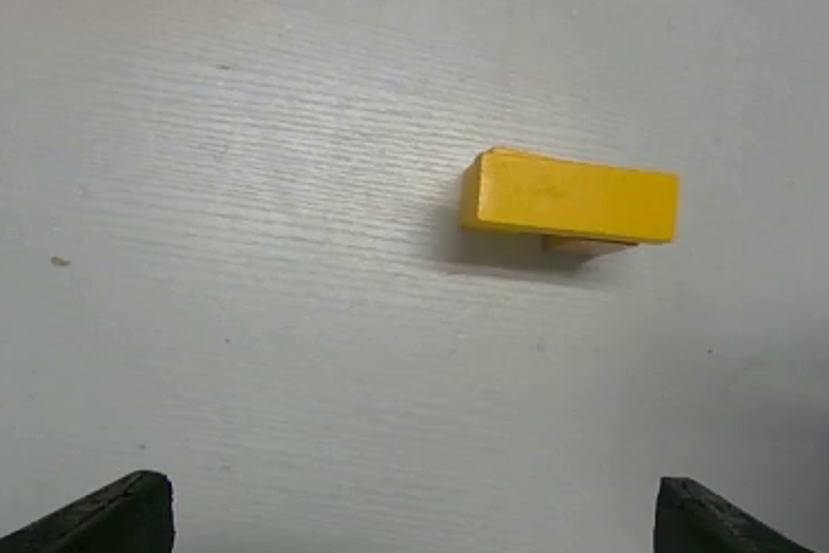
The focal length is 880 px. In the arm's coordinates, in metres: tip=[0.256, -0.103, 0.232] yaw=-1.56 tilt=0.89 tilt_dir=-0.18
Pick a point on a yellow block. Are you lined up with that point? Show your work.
Yellow block: at (513, 188)
Where the gripper would land, going straight down: (311, 427)
Gap right in the image ≈ 0.066 m
Gap up in the image ≈ 0.088 m
Image right, in the arm's axes = (cos(yaw), sin(yaw)) = (cos(-1.56), sin(-1.56)) = (0.011, -1.000)
Image up, in the arm's axes = (-sin(yaw), cos(yaw)) = (1.000, 0.011)
Move = gap right · image right + gap up · image up = 0.066 · (0.011, -1.000) + 0.088 · (1.000, 0.011) = (0.089, -0.065) m
Target = tip + move = (0.256, -0.103) + (0.089, -0.065) = (0.345, -0.168) m
Length of the move = √(0.089² + (-0.065)²) = 0.110 m
Lined up (within 0.02 m)? 0.110 ≥ 0.02, so no
